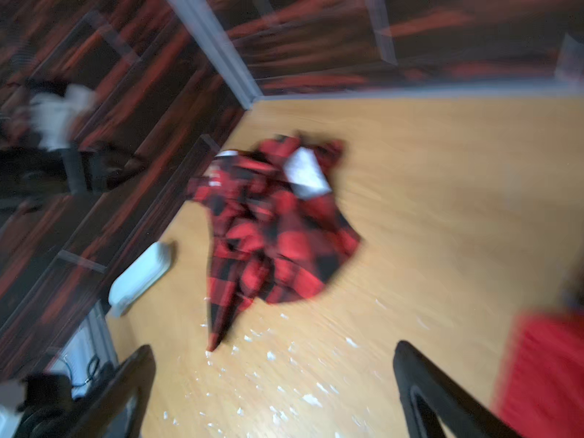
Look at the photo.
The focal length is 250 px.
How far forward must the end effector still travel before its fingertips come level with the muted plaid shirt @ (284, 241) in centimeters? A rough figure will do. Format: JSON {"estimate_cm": 24}
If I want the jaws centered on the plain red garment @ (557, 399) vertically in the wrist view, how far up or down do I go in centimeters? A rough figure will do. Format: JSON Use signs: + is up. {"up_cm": -13}
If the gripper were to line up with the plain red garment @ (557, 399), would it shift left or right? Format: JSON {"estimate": "right"}
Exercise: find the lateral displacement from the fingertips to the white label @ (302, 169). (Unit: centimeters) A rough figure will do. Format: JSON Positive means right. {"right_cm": 6}
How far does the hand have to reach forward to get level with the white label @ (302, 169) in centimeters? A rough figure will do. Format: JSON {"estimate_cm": 34}
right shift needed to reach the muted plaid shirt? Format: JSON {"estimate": true}
